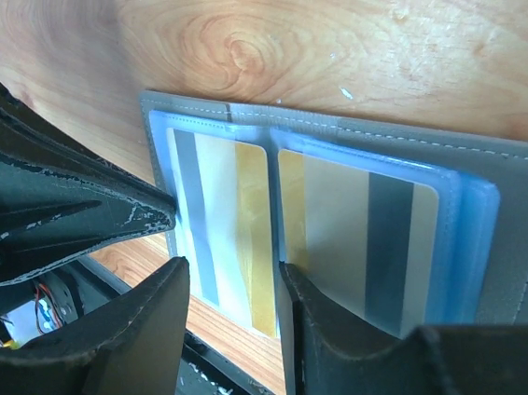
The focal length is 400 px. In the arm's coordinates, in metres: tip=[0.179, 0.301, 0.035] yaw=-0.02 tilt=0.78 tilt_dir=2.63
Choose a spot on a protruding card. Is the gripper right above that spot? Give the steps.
Protruding card: at (225, 223)
Going straight down, the gripper lands at: (252, 254)
Offset right in the picture ≈ -0.015 m
Offset up in the picture ≈ 0.008 m
Picture right, in the arm's axes = (cos(yaw), sin(yaw)) = (cos(-0.02), sin(-0.02)) = (1.000, -0.020)
Picture up, in the arm's axes = (-sin(yaw), cos(yaw)) = (0.020, 1.000)
Move = offset right × picture right + offset up × picture up = -0.015 × (1.000, -0.020) + 0.008 × (0.020, 1.000) = (-0.015, 0.008) m
Goal = tip + move = (0.179, 0.301) + (-0.015, 0.008) = (0.164, 0.309) m
Distance to move = √((-0.015)² + 0.008²) = 0.017 m
Lined up (within 0.02 m)? 0.017 < 0.02, so yes
